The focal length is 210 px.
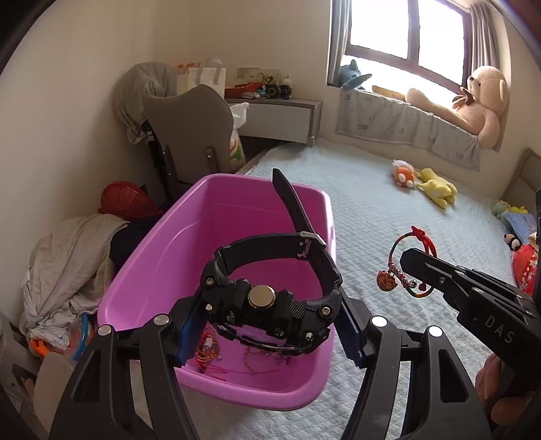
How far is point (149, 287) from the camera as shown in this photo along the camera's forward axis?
25.1 centimetres

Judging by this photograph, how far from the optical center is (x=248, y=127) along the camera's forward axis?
3.216 ft

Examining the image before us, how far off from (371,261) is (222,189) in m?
0.405

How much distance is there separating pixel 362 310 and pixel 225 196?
1.241ft

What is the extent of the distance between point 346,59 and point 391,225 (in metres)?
1.499

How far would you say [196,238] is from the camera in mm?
383

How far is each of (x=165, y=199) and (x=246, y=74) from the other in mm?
1056

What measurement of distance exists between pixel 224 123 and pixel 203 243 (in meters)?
0.506

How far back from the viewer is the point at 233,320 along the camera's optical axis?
0.241 ft

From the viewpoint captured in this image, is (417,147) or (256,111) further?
(417,147)

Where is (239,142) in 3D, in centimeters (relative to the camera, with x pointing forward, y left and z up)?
(90.2, 14.7, 39.0)

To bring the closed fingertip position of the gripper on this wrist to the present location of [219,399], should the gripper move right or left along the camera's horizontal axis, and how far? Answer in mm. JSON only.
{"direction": "left", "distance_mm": 42}

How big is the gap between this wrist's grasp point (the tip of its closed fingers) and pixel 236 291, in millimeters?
56

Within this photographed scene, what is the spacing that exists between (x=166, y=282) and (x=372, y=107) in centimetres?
139.1

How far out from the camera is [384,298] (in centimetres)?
40.5

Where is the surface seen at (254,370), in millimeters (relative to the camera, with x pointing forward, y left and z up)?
(289, 28, -241)

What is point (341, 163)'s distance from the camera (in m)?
0.979

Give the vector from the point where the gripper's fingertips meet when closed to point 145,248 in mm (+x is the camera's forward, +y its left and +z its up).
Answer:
(111, 169, 5)

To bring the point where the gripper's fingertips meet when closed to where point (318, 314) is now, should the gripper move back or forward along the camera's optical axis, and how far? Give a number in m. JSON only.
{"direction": "back", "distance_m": 0.055}

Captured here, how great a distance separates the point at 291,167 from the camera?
870mm

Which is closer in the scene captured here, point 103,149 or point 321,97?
point 103,149

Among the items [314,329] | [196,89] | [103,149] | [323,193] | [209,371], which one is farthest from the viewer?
[103,149]

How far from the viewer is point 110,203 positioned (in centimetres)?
80.9

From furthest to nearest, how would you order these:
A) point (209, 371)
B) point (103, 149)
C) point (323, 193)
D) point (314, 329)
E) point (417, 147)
1. point (417, 147)
2. point (103, 149)
3. point (323, 193)
4. point (209, 371)
5. point (314, 329)

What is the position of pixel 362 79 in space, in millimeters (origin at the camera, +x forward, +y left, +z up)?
(966, -578, 925)

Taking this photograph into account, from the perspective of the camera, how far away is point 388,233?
1.905 ft

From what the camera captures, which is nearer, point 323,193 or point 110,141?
point 323,193
